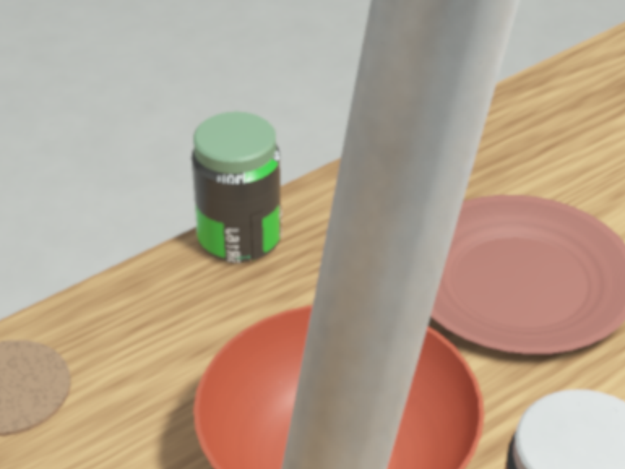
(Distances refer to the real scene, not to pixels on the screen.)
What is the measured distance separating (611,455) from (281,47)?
1.830 m

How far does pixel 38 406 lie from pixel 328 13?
1735mm

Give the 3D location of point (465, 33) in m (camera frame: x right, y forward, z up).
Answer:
(0.047, 0.405, 0.061)

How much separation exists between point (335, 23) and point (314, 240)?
1.524 meters

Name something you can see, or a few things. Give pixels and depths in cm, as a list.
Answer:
- coaster [7,388]: 95.1 cm
- plate [534,276]: 103.7 cm

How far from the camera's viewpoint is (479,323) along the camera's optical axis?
990mm

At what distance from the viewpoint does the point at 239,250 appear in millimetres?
1040

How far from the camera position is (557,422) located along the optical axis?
742mm

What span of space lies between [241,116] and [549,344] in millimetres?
291

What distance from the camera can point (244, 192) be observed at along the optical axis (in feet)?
3.288

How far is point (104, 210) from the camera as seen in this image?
2.127 m

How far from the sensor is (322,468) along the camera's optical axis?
0.562 metres

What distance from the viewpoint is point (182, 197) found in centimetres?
215.1

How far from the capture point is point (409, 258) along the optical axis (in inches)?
18.62

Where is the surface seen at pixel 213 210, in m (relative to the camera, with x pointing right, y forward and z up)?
(-0.076, 1.019, 0.019)
